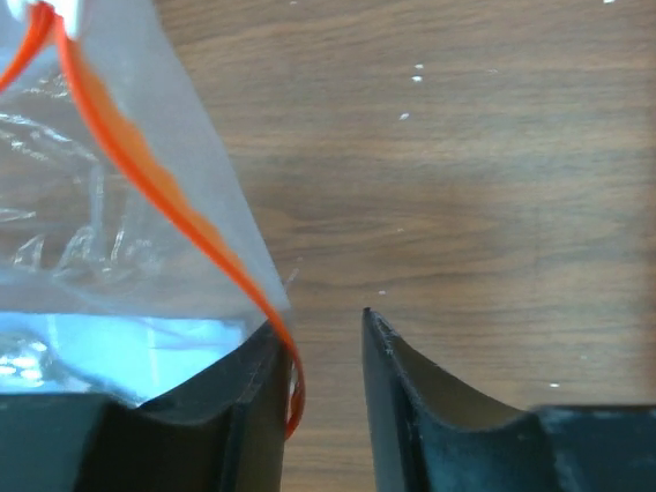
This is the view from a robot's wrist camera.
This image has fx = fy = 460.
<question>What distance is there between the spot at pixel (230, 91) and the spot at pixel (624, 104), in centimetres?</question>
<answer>20.8 cm.</answer>
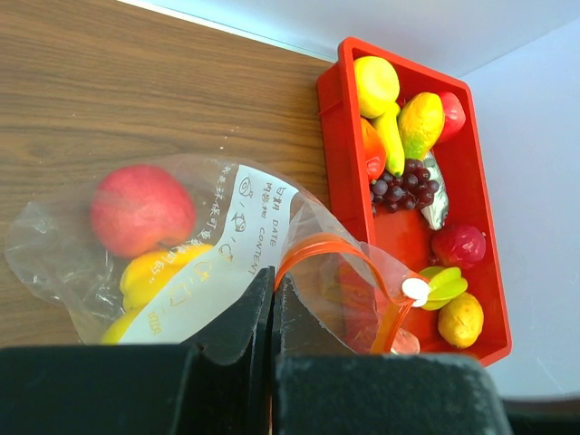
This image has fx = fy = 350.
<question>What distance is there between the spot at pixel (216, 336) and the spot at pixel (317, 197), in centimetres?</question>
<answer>38.2 cm.</answer>
